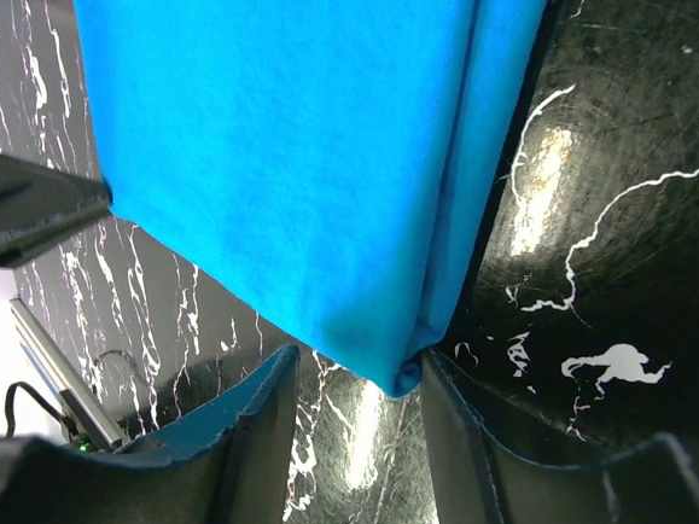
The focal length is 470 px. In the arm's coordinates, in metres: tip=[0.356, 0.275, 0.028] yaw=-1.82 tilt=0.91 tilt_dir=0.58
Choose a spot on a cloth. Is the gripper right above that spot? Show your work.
Cloth: pixel (306, 145)
Going straight down, the gripper lands at: (357, 356)
Gap right in the image ≈ -0.017 m
Gap up in the image ≈ 0.064 m
Image right, in the arm's axes = (cos(yaw), sin(yaw)) = (cos(-1.82), sin(-1.82)) = (-0.247, -0.969)
Image up, in the arm's axes = (-sin(yaw), cos(yaw)) = (0.969, -0.247)
Move = gap right × image right + gap up × image up = -0.017 × (-0.247, -0.969) + 0.064 × (0.969, -0.247) = (0.066, 0.001) m
Goal = tip + move = (0.356, 0.275) + (0.066, 0.001) = (0.422, 0.276) m
Length of the move = √(0.066² + 0.001²) = 0.066 m
Lined up (within 0.02 m)? 0.066 ≥ 0.02, so no
